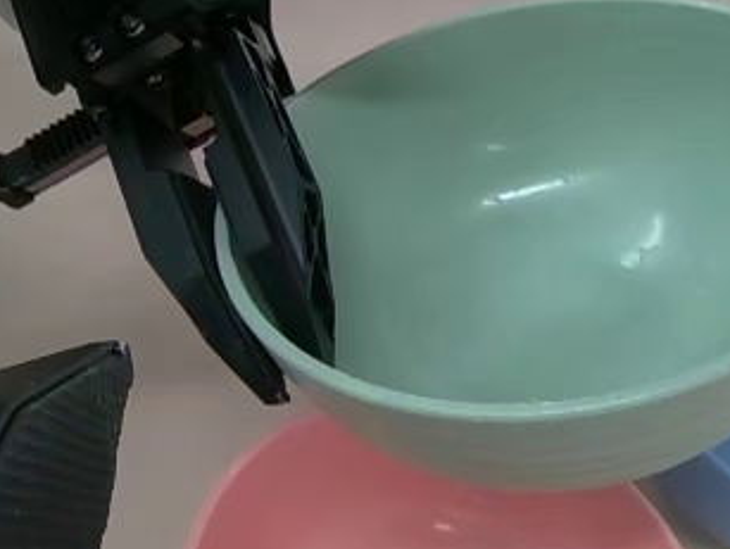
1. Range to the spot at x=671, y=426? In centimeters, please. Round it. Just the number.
15
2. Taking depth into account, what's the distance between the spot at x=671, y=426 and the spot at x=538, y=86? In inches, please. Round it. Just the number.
5
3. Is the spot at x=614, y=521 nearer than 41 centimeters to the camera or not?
yep
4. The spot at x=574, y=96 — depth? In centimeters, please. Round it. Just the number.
24
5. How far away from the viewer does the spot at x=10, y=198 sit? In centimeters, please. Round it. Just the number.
23
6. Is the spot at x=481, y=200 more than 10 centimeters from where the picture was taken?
yep
